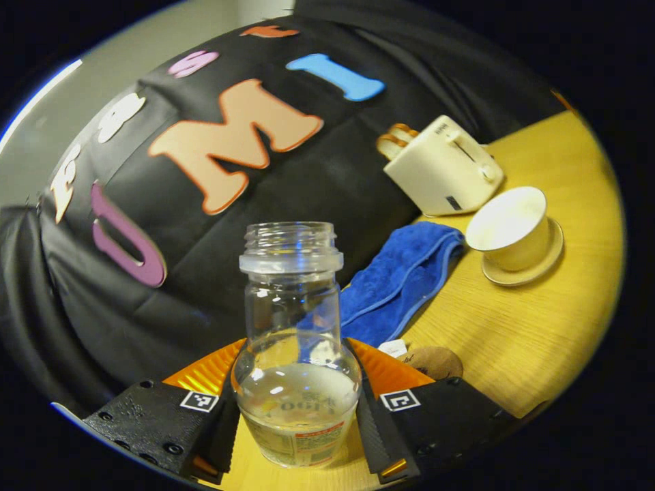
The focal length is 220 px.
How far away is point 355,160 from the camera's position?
0.50 m

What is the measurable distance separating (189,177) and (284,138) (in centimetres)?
25.7

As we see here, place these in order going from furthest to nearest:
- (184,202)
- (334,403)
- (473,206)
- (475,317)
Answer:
1. (184,202)
2. (473,206)
3. (475,317)
4. (334,403)

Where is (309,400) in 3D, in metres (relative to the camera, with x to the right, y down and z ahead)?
(-0.004, 0.070, 0.066)

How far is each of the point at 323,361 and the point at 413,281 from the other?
0.22m

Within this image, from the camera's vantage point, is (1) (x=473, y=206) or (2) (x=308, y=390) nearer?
(2) (x=308, y=390)

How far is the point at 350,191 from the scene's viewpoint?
505 millimetres

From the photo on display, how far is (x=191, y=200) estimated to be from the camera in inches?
17.41

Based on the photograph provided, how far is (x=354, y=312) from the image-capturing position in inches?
13.21

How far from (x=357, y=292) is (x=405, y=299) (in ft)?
0.39

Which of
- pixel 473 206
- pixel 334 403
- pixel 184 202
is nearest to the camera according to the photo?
pixel 334 403

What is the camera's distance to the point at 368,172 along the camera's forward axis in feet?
1.67

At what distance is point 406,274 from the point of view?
11.55 inches

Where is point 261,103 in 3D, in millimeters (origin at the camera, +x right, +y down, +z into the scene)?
(-155, -424, 438)

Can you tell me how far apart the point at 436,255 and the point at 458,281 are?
5.6 centimetres

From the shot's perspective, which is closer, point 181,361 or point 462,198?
point 462,198

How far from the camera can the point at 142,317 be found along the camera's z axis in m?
0.45

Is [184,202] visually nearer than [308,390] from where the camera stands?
No

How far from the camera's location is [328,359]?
0.08 metres

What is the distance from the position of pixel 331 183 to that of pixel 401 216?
0.20m

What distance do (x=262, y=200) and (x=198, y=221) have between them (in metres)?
0.17

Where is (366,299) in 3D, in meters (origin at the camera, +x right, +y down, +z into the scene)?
(0.063, 0.096, 0.332)

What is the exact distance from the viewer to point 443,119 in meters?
0.25
